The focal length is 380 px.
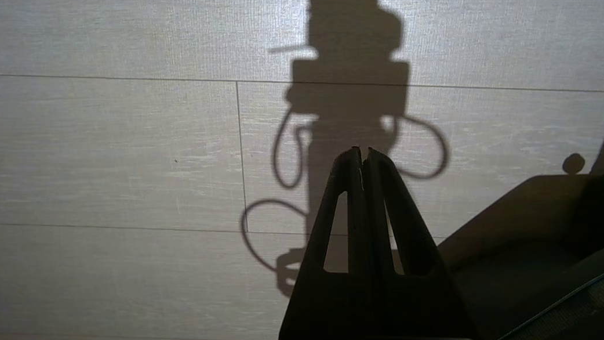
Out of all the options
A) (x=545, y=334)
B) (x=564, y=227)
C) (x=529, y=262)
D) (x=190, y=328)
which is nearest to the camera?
(x=545, y=334)

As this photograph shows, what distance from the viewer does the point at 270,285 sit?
534mm

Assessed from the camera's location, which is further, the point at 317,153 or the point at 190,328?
the point at 190,328

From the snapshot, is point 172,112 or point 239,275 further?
point 239,275

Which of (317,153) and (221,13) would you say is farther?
(317,153)

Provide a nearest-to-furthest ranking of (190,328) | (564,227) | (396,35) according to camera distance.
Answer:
(396,35) → (564,227) → (190,328)

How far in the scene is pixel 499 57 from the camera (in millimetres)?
392

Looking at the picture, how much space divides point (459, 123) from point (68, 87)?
1.480 ft

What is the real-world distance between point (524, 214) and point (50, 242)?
637 millimetres

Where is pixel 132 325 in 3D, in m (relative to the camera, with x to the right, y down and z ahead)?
(-0.259, 0.239, 0.589)

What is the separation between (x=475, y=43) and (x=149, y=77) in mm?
358

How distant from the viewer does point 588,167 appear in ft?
1.41

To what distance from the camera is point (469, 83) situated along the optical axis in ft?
1.33

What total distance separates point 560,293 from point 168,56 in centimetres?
44.0

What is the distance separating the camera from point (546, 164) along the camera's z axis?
0.43m

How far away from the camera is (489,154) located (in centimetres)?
43.4

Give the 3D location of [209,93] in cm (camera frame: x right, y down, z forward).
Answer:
(-10.3, -8.7, 43.5)

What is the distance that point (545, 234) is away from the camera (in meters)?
0.47

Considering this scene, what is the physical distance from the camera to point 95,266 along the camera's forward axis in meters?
0.55

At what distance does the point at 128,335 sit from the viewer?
597mm

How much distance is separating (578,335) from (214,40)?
42.2cm

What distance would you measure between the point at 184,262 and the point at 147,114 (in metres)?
0.21

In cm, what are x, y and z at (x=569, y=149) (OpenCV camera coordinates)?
(31.8, -2.5, 42.3)
